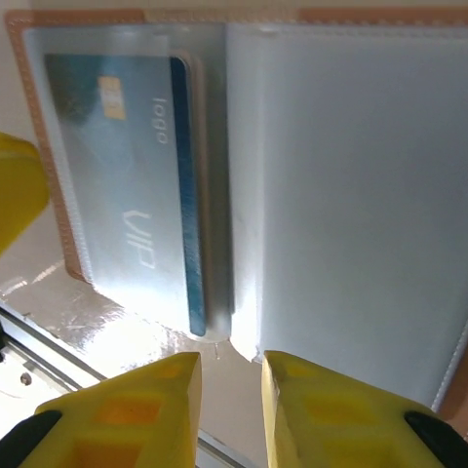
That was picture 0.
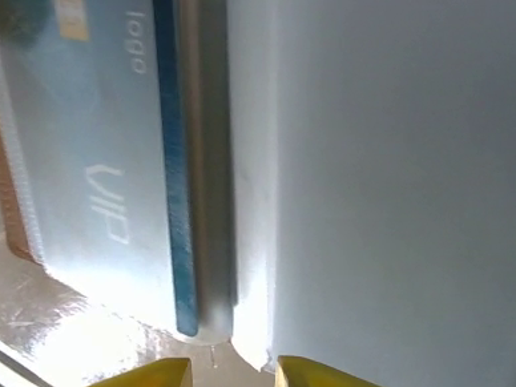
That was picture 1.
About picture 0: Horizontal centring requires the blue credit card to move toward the right.
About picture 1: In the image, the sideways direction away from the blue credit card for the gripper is right.
